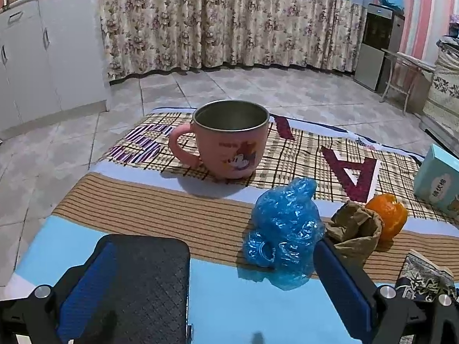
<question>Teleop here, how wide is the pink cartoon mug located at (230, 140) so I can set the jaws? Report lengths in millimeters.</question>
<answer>About 92 millimeters, judging by the image.</answer>
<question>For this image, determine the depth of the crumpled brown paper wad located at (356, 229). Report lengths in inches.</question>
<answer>The depth is 7.1 inches.</answer>
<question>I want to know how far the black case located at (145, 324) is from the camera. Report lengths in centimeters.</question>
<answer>Depth: 13.2 centimeters.</answer>
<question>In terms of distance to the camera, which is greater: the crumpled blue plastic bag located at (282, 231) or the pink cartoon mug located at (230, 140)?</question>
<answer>I'd go with the pink cartoon mug.</answer>
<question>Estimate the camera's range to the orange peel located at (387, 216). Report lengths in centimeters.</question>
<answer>Around 18.1 centimeters.</answer>
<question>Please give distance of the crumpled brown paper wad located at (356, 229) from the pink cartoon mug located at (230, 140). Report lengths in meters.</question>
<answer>Looks like 0.141 meters.</answer>
